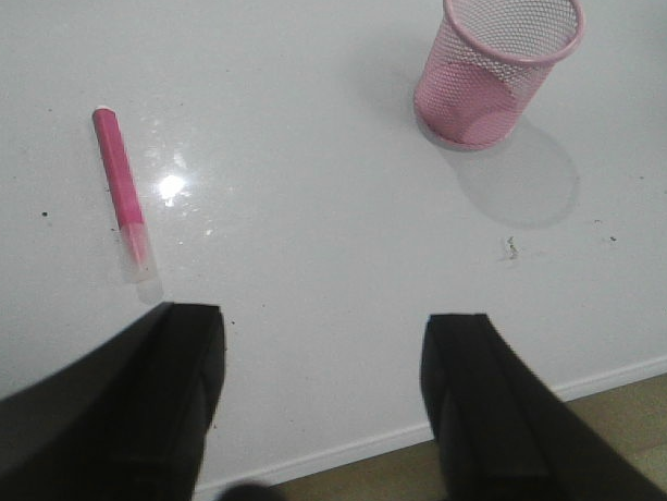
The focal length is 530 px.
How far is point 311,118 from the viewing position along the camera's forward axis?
1.313 feet

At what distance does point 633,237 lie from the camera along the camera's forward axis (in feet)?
1.260

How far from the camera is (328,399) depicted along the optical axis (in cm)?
32.3

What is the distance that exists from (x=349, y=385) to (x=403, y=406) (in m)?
0.034

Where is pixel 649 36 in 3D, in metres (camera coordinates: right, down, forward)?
(0.277, -0.188, 0.463)

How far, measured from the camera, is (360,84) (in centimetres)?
41.6

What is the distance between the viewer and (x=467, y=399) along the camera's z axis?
0.088m

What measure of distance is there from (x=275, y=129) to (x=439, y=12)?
0.610 feet

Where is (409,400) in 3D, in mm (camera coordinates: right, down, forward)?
(46, 90, 327)

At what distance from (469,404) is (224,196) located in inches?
11.97

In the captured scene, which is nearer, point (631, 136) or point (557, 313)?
point (557, 313)

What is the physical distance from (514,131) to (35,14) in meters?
0.388

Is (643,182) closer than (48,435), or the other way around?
(48,435)

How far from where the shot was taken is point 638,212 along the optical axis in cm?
39.3

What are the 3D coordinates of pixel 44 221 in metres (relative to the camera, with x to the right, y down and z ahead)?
(-0.189, -0.019, 0.349)

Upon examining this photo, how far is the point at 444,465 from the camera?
94 mm

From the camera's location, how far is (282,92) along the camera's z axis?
408mm

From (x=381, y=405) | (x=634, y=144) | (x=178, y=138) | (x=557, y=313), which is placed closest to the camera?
(x=381, y=405)

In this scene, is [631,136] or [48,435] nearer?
[48,435]

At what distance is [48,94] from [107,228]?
12.2 cm

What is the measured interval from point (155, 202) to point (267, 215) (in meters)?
0.076

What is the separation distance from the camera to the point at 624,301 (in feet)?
1.196

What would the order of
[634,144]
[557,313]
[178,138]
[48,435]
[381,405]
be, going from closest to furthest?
[48,435] → [381,405] → [557,313] → [178,138] → [634,144]
